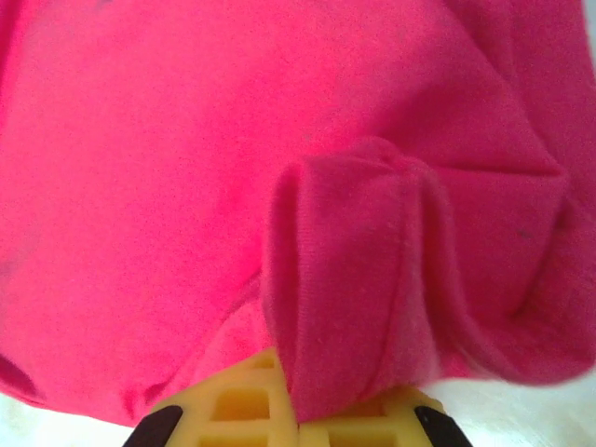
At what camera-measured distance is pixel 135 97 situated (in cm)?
19.9

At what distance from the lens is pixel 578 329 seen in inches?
3.95

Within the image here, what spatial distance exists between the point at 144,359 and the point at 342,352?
154 mm

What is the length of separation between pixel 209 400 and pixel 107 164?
0.179 meters

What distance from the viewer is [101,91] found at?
215 millimetres

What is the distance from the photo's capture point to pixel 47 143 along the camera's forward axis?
23.9cm

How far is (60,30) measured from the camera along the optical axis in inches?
9.43

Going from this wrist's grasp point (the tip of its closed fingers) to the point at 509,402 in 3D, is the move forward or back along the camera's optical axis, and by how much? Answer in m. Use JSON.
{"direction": "forward", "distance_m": 0.020}

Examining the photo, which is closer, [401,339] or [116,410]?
[401,339]

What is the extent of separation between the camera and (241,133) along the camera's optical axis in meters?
0.163

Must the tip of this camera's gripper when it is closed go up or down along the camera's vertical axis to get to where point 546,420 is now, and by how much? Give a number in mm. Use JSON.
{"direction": "down", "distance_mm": 23}

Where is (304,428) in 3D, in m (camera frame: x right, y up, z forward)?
(0.001, -0.032, 0.058)

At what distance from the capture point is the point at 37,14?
253mm

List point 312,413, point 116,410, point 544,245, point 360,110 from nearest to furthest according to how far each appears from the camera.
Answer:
point 312,413 → point 544,245 → point 360,110 → point 116,410

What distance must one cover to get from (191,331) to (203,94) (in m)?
0.113

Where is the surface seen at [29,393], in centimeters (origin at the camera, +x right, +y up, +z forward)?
(-17.8, -11.0, 24.0)

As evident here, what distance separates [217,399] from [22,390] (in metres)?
0.255

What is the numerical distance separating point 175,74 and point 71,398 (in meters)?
0.197

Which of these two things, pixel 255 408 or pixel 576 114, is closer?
pixel 255 408

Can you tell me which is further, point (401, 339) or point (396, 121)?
point (396, 121)

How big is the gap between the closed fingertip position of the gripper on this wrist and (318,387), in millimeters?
34

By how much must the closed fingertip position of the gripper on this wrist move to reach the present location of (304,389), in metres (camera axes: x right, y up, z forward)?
(0.000, 0.008, -0.032)

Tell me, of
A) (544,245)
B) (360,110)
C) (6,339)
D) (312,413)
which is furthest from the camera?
(6,339)

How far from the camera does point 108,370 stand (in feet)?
0.646

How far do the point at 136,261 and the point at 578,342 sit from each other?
0.610ft

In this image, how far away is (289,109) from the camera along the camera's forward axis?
15.2cm

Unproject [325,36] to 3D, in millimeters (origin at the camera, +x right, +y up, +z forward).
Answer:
(11, 76, 145)
